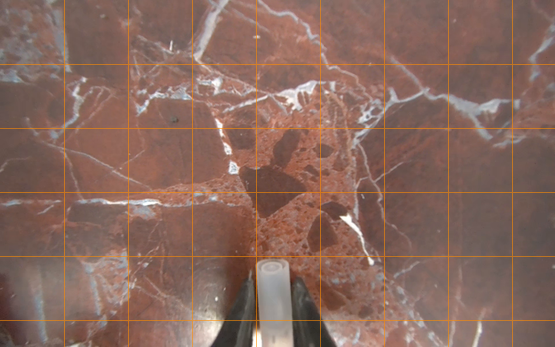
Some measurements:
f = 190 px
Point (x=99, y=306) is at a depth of 0.100 m.
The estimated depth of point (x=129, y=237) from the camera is 0.100 m.
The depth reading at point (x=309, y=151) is 0.098 m.
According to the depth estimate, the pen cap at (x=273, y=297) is 0.091 m from the camera.
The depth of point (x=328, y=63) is 0.098 m.
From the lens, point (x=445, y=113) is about 0.096 m away.
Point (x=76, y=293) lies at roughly 0.101 m from the camera.
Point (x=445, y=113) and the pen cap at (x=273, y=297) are 0.118 m apart.
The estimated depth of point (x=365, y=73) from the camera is 0.097 m.
